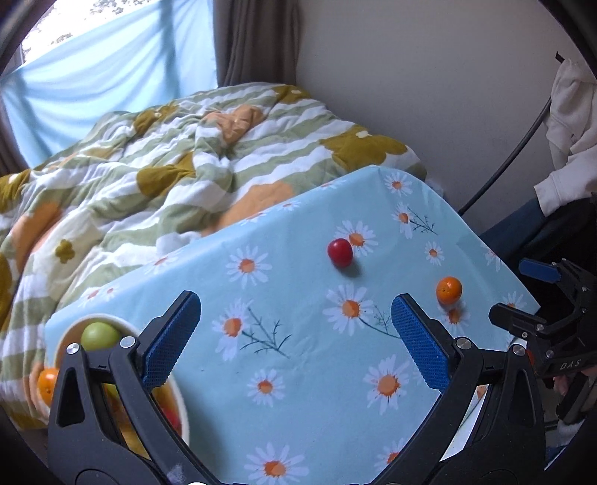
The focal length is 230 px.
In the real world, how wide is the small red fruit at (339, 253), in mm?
My estimate is 29mm.

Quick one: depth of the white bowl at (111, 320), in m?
It's about 0.170m away.

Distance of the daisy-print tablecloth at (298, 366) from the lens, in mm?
I'd estimate 206mm.

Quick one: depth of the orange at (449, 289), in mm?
238mm.

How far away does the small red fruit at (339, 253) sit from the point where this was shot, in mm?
Maybe 266mm.

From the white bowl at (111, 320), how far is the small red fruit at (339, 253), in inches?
It's about 10.8in.

